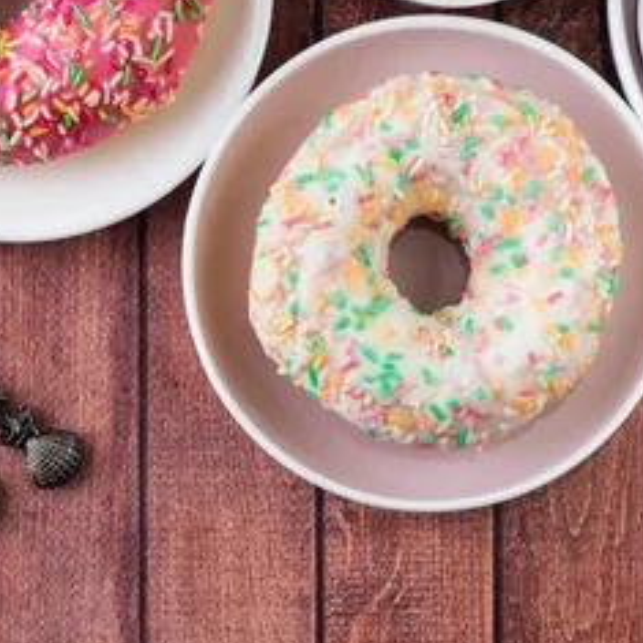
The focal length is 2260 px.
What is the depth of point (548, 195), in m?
0.542
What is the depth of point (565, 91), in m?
0.567
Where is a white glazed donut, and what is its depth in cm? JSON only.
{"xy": [502, 236], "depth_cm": 54.7}
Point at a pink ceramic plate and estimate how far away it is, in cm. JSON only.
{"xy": [316, 422], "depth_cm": 57.9}
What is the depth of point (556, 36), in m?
0.581
